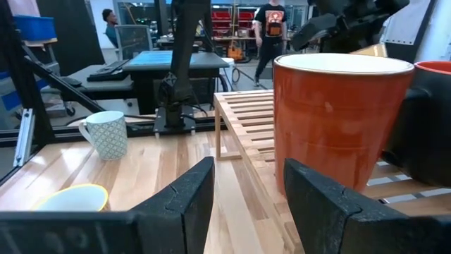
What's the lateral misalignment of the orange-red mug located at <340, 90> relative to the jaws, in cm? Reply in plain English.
I need to move sideways to line up with the orange-red mug located at <340, 90>, and the move is 6.1cm right.
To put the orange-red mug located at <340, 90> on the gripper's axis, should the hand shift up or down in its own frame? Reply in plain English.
In the tool frame, the vertical direction toward the orange-red mug located at <340, 90> is up.
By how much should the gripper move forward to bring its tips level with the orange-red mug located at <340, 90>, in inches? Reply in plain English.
In the pointing direction, the distance still to close between the jaws and the orange-red mug located at <340, 90> is 2.0in.
